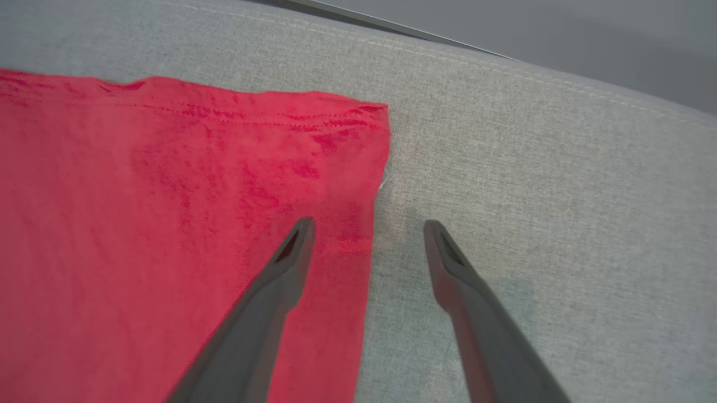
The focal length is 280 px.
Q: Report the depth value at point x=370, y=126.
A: 6 inches
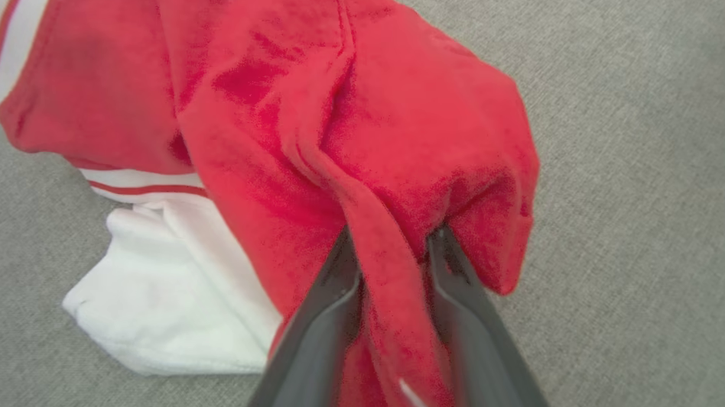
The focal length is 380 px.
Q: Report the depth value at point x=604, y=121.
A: 7 inches
